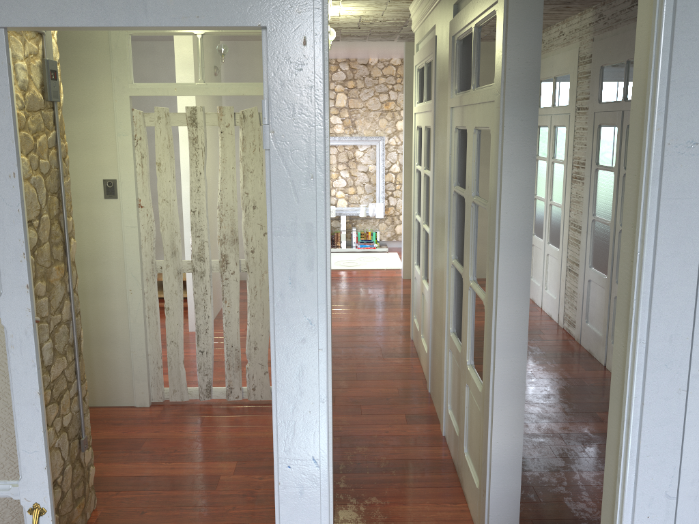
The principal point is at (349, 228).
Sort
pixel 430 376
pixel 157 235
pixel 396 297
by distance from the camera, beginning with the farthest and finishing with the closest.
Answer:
1. pixel 157 235
2. pixel 396 297
3. pixel 430 376

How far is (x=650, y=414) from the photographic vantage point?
1.35 metres

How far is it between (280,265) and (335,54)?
26.1ft

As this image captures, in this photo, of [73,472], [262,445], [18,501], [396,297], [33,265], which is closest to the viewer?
[18,501]

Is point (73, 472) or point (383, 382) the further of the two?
point (383, 382)

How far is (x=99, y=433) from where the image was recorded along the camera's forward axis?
13.0 ft

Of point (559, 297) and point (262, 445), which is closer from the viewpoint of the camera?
point (262, 445)

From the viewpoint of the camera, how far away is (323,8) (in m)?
1.22

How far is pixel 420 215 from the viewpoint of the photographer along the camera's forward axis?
501 cm

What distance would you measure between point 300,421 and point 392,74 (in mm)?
8601

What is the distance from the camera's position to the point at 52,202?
2741mm

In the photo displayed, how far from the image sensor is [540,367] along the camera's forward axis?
16.4 feet

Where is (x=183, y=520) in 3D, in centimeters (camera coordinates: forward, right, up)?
(309, -85, -149)

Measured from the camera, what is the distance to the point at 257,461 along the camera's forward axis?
3.62m

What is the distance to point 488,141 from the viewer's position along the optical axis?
299 inches

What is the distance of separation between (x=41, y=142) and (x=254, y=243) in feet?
5.79

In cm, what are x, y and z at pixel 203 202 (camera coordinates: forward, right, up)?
(414, -100, 17)

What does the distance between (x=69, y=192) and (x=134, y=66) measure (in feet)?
16.4

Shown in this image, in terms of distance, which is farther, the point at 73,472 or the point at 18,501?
the point at 73,472

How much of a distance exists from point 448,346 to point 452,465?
693mm

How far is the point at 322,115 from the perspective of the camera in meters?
1.24

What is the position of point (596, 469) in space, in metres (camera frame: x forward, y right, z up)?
(3.53, 1.44, -1.41)

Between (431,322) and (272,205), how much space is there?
334 centimetres
